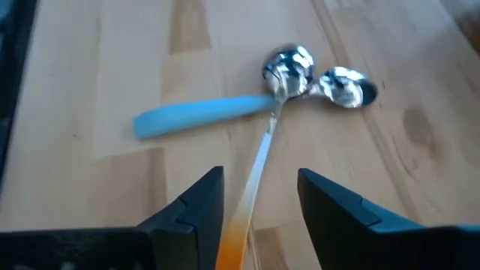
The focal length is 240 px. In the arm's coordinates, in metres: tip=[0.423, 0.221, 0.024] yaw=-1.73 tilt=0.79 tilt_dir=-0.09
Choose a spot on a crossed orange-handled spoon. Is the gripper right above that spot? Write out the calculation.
Crossed orange-handled spoon: pixel (258, 162)
Spot straight below the gripper: (266, 189)
Offset right in the picture ≈ -0.004 m
Offset up in the picture ≈ 0.016 m
Picture right, in the arm's axes = (cos(yaw), sin(yaw)) = (cos(-1.73), sin(-1.73)) = (-0.159, -0.987)
Picture up, in the arm's axes = (-sin(yaw), cos(yaw)) = (0.987, -0.159)
Move = offset right * picture right + offset up * picture up = -0.004 * (-0.159, -0.987) + 0.016 * (0.987, -0.159) = (0.016, 0.001) m
New position = tip + move = (0.423, 0.221) + (0.016, 0.001) = (0.439, 0.222) m
Distance to move = sqrt(0.016^2 + 0.001^2) = 0.016 m
Lined up (within 0.02 m)? 0.016 < 0.02, so yes
